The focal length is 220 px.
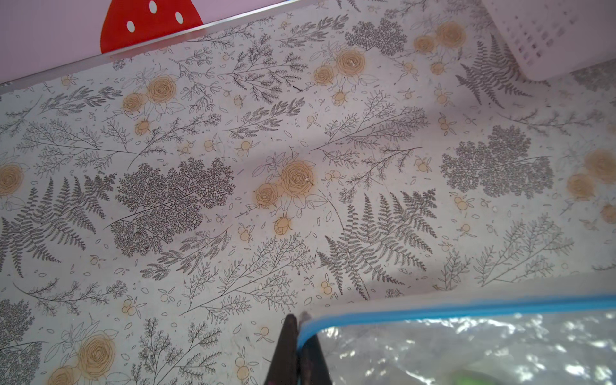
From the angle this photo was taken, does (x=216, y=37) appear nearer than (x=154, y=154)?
No

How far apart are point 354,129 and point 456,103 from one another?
13.9 centimetres

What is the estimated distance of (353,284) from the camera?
23.8 cm

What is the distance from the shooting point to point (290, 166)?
269 mm

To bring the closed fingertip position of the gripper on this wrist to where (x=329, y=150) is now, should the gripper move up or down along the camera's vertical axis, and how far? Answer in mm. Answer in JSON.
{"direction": "up", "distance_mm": 111}

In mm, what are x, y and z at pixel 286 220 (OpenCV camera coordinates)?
(-15, 21, 255)

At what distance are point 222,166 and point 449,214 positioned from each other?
0.919 ft

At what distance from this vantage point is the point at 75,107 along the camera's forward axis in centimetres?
29.3

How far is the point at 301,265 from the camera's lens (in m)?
0.244

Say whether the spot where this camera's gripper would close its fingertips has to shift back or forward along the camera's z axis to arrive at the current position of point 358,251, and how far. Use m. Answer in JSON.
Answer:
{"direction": "forward", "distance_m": 0.152}

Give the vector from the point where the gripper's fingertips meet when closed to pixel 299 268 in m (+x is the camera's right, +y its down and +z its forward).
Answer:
(0.002, 0.019, 0.149)

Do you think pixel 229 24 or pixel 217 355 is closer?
pixel 217 355

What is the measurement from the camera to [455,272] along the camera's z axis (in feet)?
0.783

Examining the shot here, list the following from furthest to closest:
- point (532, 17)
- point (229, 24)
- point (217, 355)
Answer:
point (229, 24) > point (532, 17) > point (217, 355)

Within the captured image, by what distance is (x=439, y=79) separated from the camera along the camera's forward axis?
0.289m

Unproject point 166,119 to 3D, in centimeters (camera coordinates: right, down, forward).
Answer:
(-17.5, -10.3, 28.6)

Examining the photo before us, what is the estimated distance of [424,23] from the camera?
309 mm

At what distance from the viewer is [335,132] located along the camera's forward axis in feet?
0.907

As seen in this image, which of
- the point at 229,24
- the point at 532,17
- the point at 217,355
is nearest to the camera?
the point at 217,355

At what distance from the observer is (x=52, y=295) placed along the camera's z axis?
0.799 feet

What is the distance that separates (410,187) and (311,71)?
0.196 metres

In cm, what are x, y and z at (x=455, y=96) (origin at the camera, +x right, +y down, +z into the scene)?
(20.7, -13.0, 28.3)

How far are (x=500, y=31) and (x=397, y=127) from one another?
19.6 cm

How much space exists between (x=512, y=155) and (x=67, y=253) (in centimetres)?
54.7

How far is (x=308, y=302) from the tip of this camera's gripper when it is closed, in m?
0.151

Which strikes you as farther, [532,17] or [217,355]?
[532,17]

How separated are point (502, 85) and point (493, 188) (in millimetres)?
137
